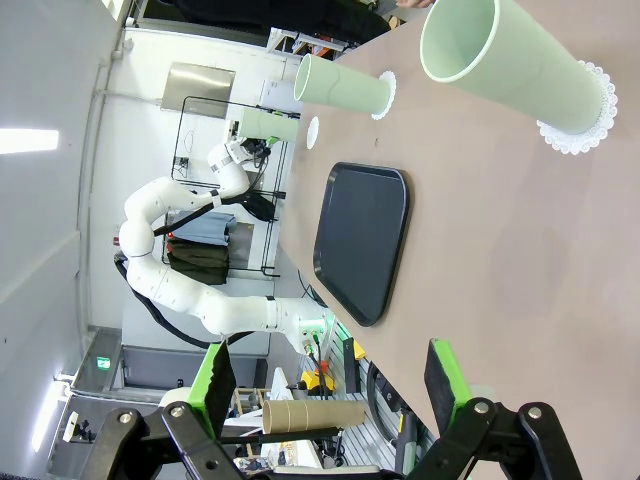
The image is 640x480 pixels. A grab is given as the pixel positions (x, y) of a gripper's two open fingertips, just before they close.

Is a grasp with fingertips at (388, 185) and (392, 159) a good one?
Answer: Yes

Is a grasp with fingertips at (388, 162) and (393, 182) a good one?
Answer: No

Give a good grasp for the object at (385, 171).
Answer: [[397, 220], [422, 194]]

